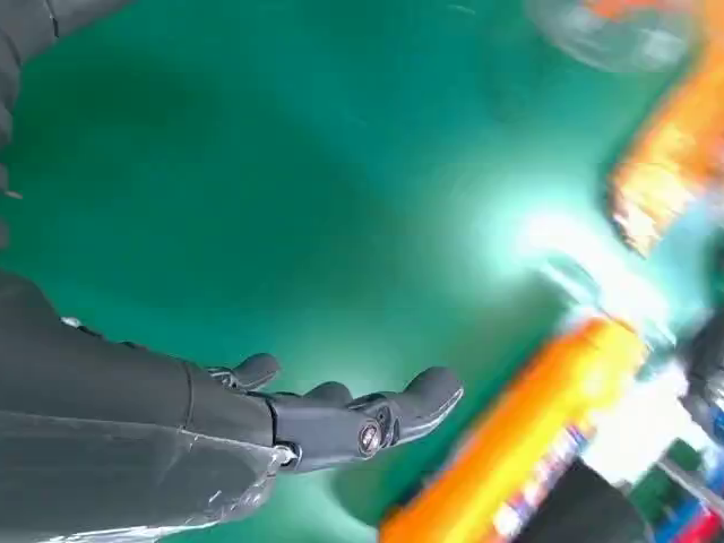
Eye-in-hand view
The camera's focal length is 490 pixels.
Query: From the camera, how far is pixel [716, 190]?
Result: That's 47.4 cm.
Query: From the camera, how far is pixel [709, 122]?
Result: That's 40.3 cm.
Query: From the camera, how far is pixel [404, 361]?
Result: That's 32.4 cm.
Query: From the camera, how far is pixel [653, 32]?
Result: That's 31.4 cm.
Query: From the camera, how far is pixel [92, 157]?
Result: That's 16.3 cm.
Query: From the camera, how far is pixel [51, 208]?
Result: That's 16.3 cm.
